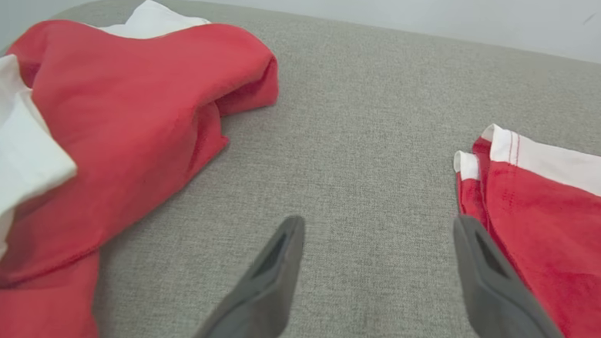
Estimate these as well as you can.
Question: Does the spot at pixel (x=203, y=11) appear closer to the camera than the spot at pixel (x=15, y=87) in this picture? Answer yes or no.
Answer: No

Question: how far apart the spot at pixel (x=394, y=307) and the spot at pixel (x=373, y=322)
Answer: About 0.012 m

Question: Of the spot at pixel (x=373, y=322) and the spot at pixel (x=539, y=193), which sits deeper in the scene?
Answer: The spot at pixel (x=539, y=193)

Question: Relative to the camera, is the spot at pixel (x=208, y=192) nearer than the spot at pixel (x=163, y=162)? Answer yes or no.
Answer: No

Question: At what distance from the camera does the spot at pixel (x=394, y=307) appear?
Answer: About 0.170 m

